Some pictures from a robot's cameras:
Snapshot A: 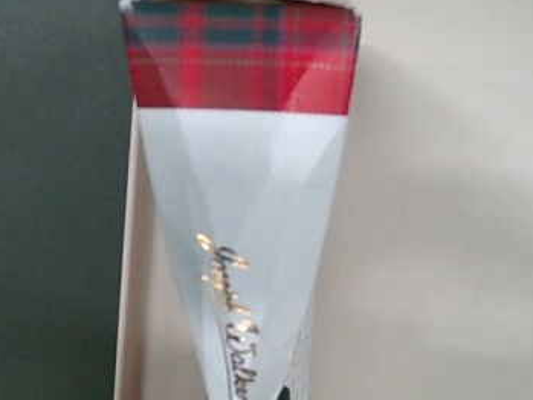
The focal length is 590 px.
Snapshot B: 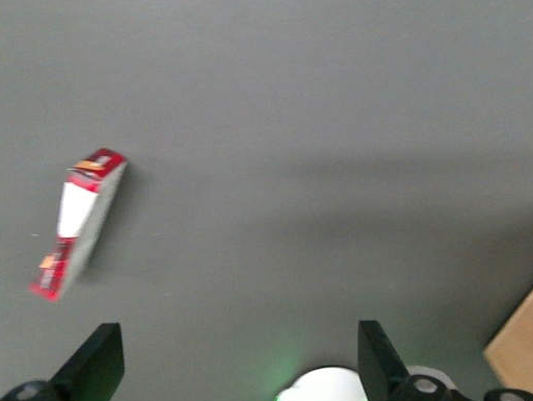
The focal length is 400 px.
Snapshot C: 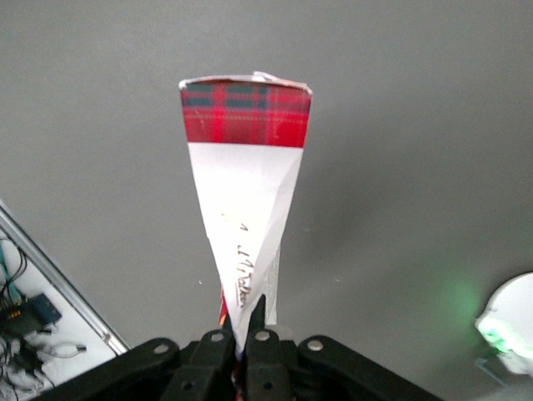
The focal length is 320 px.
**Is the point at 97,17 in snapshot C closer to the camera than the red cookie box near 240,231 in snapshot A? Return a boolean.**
False

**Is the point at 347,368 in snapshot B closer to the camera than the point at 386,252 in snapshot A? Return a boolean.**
False

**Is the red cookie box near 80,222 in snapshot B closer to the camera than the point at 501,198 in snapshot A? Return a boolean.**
False

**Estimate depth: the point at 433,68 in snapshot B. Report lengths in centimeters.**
54.0

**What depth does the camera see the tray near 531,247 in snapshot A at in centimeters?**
24.6

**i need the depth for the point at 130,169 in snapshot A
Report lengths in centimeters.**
23.6

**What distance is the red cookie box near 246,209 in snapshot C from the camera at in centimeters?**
12.0

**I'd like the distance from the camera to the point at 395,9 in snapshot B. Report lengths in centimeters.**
51.6

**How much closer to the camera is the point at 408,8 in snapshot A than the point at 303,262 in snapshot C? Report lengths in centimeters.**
32.9

